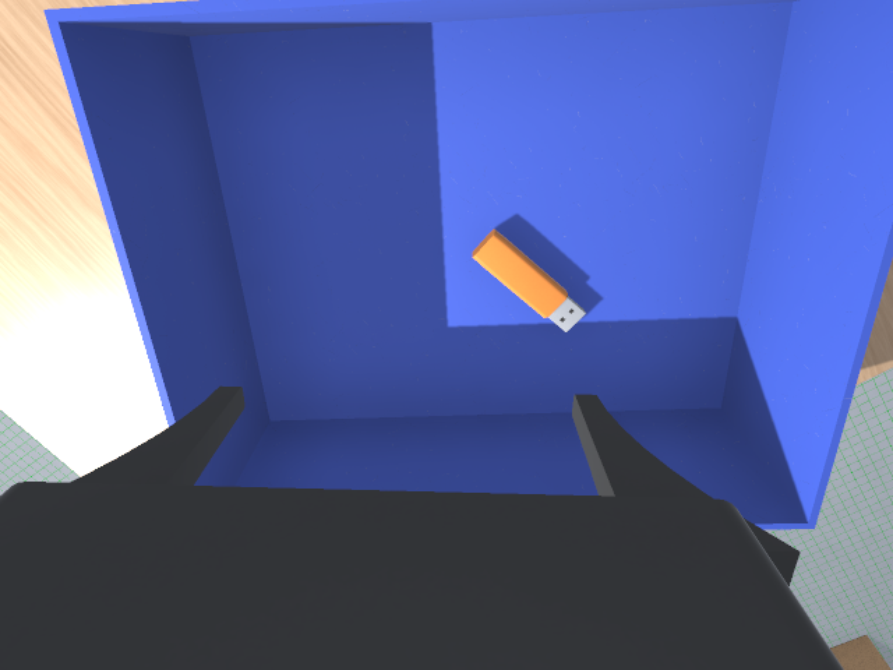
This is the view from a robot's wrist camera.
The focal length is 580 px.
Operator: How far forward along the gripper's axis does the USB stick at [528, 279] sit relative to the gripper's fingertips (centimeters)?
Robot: Approx. 12.0 centimeters.
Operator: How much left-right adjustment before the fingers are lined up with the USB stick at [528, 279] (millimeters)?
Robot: 40 millimeters right.
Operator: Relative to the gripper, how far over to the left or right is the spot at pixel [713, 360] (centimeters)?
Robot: 12.8 centimeters right.
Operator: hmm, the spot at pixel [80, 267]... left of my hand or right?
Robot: Left.
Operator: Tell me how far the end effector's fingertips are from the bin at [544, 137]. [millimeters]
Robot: Approx. 142 millimeters.
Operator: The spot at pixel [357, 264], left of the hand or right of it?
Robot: Left.
